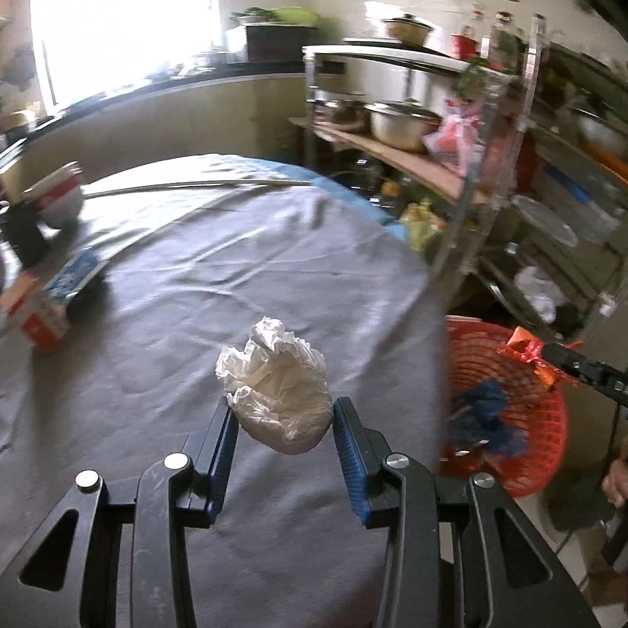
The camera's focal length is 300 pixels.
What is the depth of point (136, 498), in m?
0.062
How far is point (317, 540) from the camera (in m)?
0.172
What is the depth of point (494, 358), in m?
0.371
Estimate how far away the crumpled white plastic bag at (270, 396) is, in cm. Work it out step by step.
Physical size ≈ 4.1 cm
Edges: (239, 421), (323, 355)
Size in the image = sqrt((323 - 239)^2 + (421 - 355)^2) = 107 px
Depth = focal length * physical size / size in the image = 300 * 4.1 / 107 = 11.5 cm
